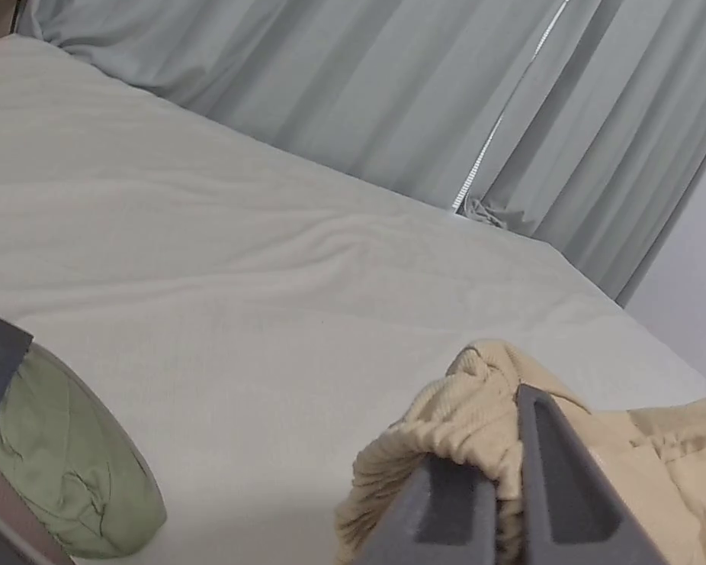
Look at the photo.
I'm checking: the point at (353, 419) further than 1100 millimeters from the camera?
No.
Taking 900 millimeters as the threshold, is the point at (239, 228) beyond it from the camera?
No.
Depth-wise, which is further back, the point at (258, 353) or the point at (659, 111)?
The point at (659, 111) is deeper.
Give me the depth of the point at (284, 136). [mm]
Roughly 1122 millimeters from the viewpoint.
